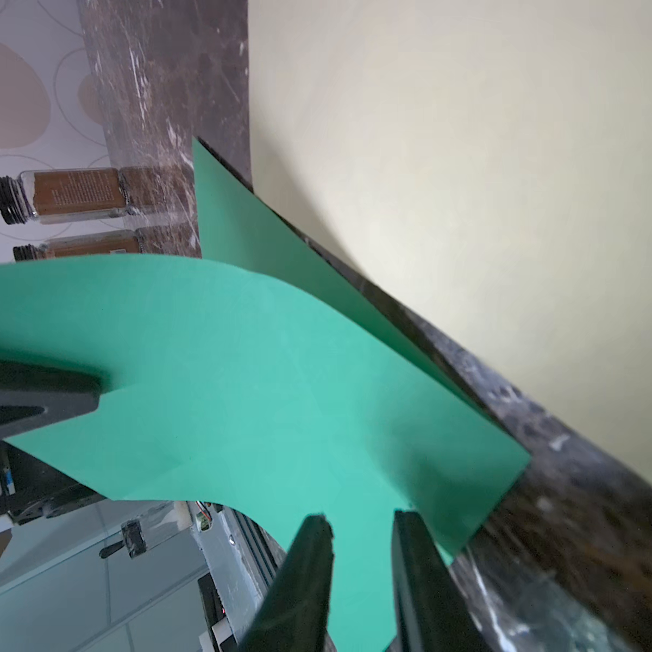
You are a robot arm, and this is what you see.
Measured against the claw, the pale cream-yellow paper seen at (600,180) lies right.
From the hand's current position, the green paper seen at (263,411) is to the left.
Going by the hand-eye camera, the hand must shift toward the pale cream-yellow paper seen at (600,180) up.
The camera is separated from the green paper seen at (263,411) by 13.7 centimeters.
